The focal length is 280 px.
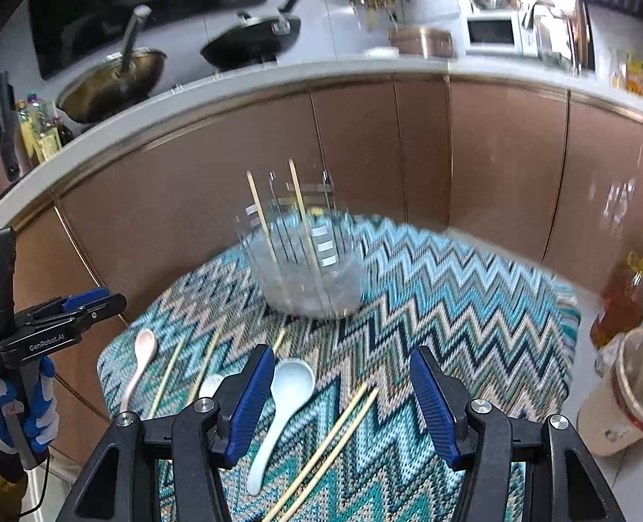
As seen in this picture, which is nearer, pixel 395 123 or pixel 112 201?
pixel 112 201

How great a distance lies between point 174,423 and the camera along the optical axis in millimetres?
66

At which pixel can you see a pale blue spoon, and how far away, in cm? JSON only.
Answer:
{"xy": [285, 400], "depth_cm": 26.3}

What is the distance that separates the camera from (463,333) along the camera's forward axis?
292 millimetres

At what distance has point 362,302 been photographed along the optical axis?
360 mm

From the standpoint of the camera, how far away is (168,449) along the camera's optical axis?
6.2 centimetres

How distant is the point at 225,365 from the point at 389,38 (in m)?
1.683

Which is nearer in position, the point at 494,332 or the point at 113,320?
the point at 494,332

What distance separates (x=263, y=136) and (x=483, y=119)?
75.4 cm

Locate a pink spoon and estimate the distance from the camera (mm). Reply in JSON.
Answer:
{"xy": [140, 355], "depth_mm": 347}

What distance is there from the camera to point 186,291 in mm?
474

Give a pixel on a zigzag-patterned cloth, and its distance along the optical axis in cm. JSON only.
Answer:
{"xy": [450, 296], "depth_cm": 34.8}

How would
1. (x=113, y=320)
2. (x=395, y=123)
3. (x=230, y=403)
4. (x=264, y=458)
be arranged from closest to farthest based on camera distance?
(x=230, y=403)
(x=264, y=458)
(x=113, y=320)
(x=395, y=123)

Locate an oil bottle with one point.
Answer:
(624, 299)

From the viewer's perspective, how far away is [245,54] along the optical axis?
628 mm

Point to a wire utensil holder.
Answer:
(305,259)

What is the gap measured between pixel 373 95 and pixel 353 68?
0.104 meters

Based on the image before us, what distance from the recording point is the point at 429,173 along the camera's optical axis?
0.932m

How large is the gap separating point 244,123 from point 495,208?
35.90 inches

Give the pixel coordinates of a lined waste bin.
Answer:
(633,387)

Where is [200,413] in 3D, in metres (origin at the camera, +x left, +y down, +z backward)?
(0.038, 0.046, -0.072)

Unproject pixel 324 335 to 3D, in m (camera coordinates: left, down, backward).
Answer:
(-0.003, 0.091, -0.339)

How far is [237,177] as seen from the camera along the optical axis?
0.540m
